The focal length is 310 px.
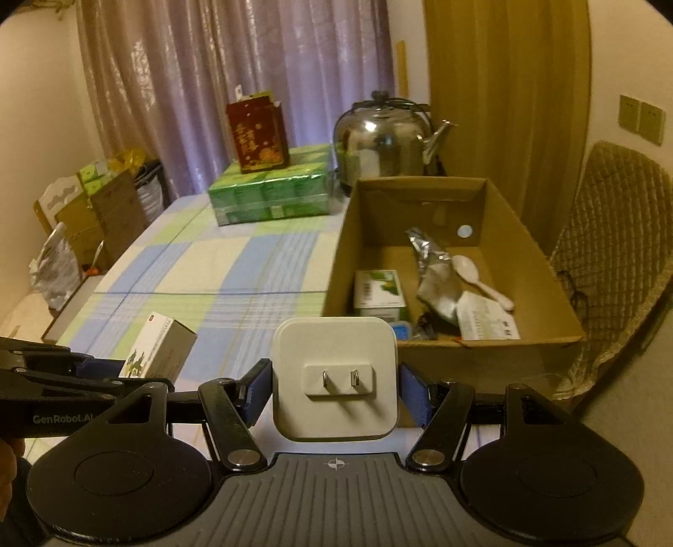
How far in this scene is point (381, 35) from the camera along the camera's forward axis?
1113mm

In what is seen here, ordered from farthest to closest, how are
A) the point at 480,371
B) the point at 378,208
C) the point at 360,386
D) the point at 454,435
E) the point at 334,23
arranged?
the point at 334,23 → the point at 378,208 → the point at 480,371 → the point at 360,386 → the point at 454,435

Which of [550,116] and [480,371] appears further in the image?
[550,116]

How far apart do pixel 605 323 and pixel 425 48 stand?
0.81m

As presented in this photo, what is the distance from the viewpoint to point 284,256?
563 millimetres

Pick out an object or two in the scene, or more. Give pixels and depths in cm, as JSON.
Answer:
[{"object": "plug adapter", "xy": [334, 378], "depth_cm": 13.0}, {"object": "box", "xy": [446, 349], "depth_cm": 21.0}, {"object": "green pack", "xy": [378, 294], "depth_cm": 37.5}, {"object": "plastic spoon", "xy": [465, 268], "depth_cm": 45.5}]

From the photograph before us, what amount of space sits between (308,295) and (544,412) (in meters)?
0.42

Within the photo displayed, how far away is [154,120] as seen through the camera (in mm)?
1402

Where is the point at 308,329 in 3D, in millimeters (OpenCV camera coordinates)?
(-11, 16, 139)

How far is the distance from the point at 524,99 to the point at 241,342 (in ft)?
2.86

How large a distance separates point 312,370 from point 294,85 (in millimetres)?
1638

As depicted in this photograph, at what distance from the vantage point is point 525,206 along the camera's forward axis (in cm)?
80.7

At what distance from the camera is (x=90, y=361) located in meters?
0.18

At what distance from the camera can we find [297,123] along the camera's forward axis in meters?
1.49

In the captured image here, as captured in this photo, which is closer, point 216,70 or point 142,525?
point 142,525

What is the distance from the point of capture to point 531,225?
845 mm

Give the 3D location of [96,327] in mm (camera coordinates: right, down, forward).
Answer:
(-444, 66, 466)

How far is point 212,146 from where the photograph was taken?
1.48m
